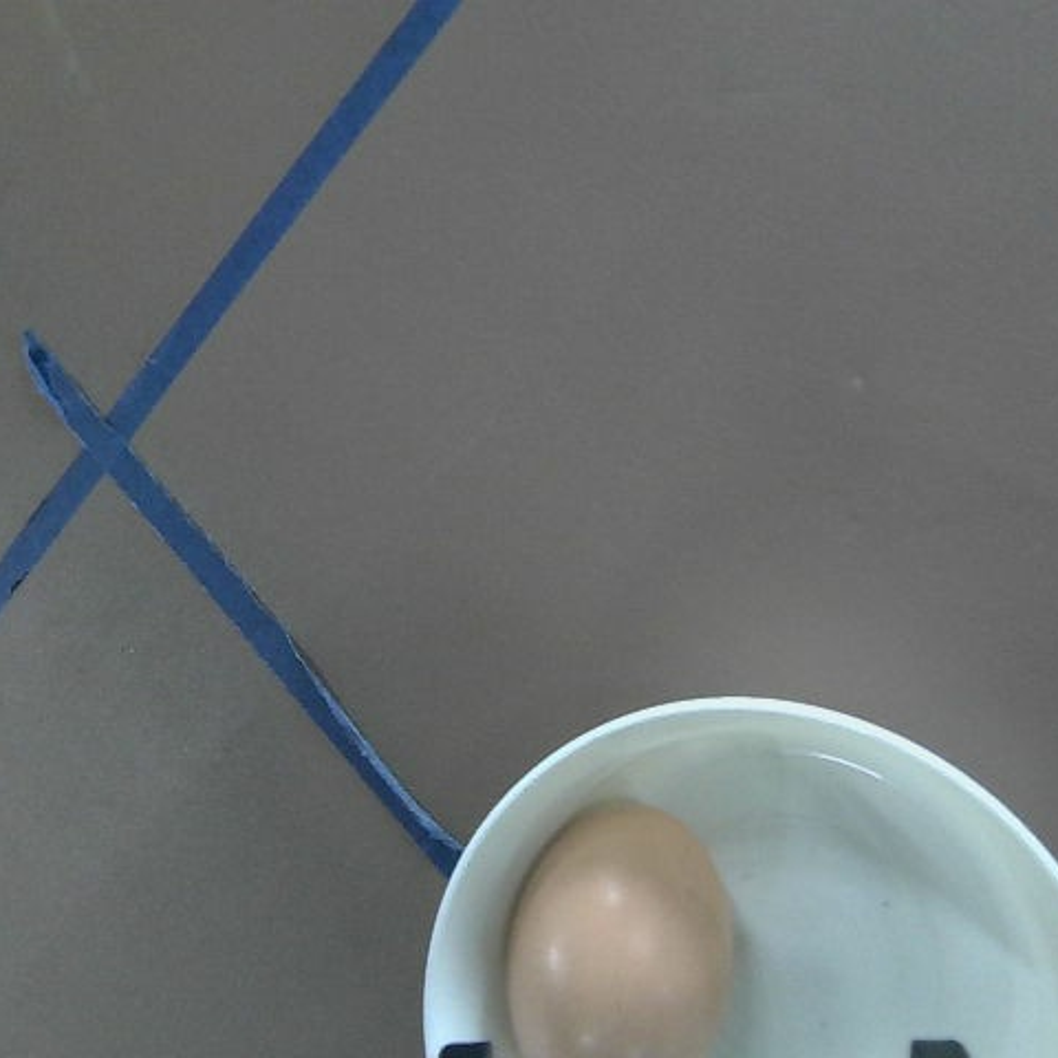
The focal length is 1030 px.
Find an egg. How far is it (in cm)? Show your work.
Pixel: (616, 937)
Opposite edges: (510, 929), (732, 929)
Size in the image = 732 − 510 = 222 px
True size ≈ 4.3 cm
Depth = focal length × true size / size in the image = 1030 × 4.3 / 222 = 20.0 cm
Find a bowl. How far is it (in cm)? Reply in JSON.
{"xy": [959, 816], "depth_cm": 20.3}
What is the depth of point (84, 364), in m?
0.278
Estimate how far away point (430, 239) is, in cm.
24.6
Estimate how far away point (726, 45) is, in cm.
22.5
